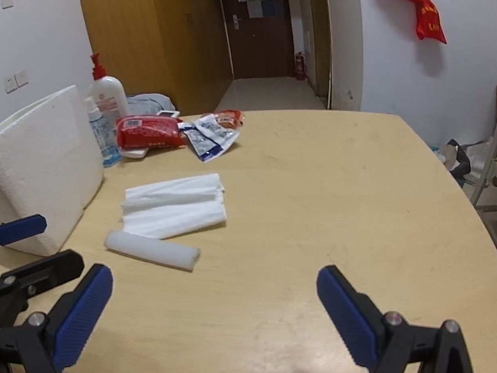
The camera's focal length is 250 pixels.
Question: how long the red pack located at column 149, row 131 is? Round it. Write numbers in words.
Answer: Eleven centimetres

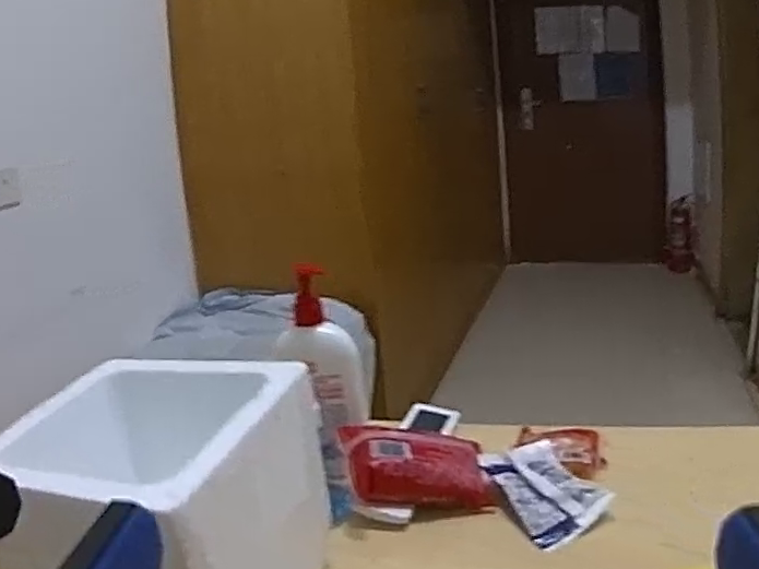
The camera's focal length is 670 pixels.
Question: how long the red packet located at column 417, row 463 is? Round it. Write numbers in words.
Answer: Eleven centimetres

